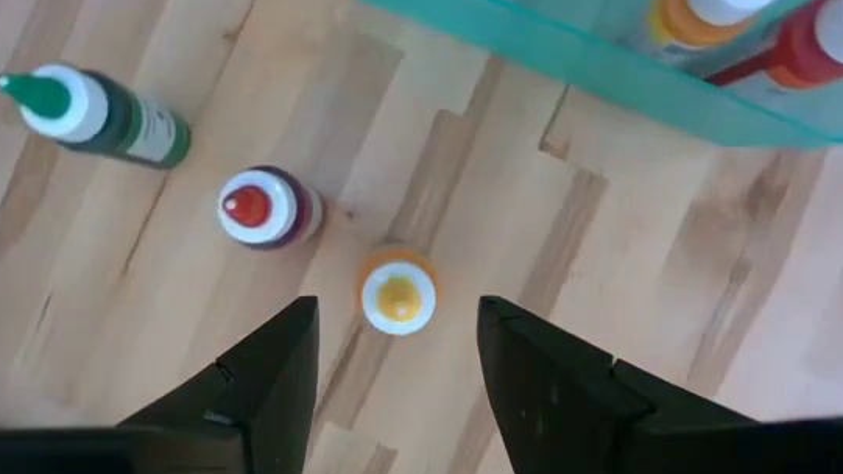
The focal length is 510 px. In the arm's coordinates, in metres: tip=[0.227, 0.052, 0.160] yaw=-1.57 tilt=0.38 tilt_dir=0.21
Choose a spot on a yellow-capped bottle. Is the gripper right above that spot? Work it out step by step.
Yellow-capped bottle: pixel (396, 293)
Spot straight below the gripper: (406, 294)
Offset right in the picture ≈ -0.003 m
Offset up in the picture ≈ 0.000 m
Picture right, in the arm's axes = (cos(yaw), sin(yaw)) = (cos(-1.57), sin(-1.57)) = (0.001, -1.000)
Picture up, in the arm's axes = (-sin(yaw), cos(yaw)) = (1.000, 0.001)
Move = offset right × picture right + offset up × picture up = -0.003 × (0.001, -1.000) + 0.000 × (1.000, 0.001) = (0.000, 0.003) m
Goal = tip + move = (0.227, 0.052) + (0.000, 0.003) = (0.227, 0.055) m
Length of the move = √(0.000² + 0.003²) = 0.003 m
Lined up (within 0.02 m)? 0.003 < 0.02, so yes
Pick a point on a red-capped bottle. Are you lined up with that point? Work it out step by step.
Red-capped bottle: pixel (264, 208)
Spot straight below the gripper: (406, 294)
Offset right in the picture ≈ -0.050 m
Offset up in the picture ≈ 0.030 m
Picture right, in the arm's axes = (cos(yaw), sin(yaw)) = (cos(-1.57), sin(-1.57)) = (0.001, -1.000)
Picture up, in the arm's axes = (-sin(yaw), cos(yaw)) = (1.000, 0.001)
Move = offset right × picture right + offset up × picture up = -0.050 × (0.001, -1.000) + 0.030 × (1.000, 0.001) = (0.030, 0.050) m
Goal = tip + move = (0.227, 0.052) + (0.030, 0.050) = (0.257, 0.102) m
Length of the move = √(0.030² + 0.050²) = 0.058 m
Lined up (within 0.02 m)? 0.058 ≥ 0.02, so no
